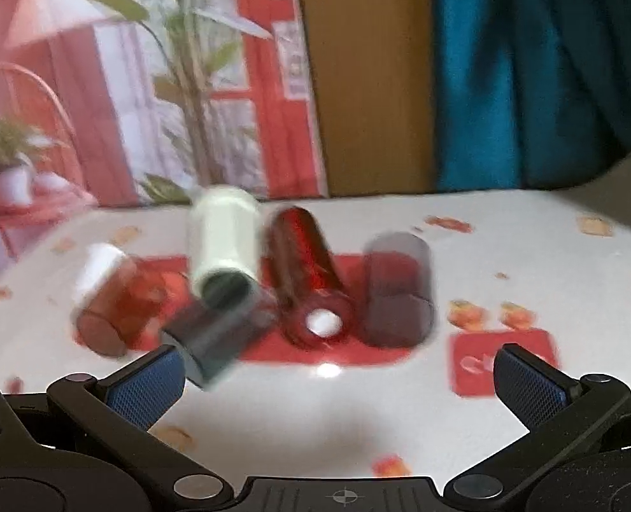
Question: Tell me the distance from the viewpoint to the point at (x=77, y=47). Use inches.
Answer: 30.5 inches

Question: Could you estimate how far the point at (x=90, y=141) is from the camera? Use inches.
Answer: 34.8 inches

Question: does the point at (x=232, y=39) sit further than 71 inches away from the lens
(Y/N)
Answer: N

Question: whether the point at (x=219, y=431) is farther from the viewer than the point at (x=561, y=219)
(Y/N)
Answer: N

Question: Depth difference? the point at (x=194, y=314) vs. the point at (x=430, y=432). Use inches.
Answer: 2.6 inches

